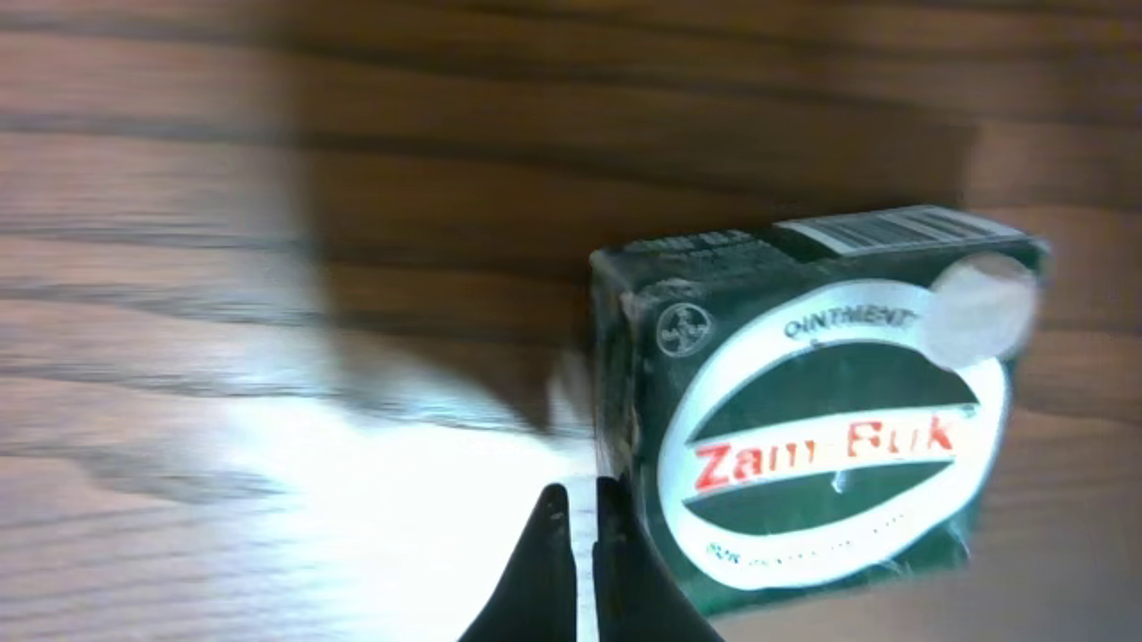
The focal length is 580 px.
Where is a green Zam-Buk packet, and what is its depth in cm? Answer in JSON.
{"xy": [810, 339], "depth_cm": 7.8}
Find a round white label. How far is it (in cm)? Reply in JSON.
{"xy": [950, 434], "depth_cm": 8.7}
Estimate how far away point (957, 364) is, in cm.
8.3
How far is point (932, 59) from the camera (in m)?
0.092
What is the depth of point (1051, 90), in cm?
9.7
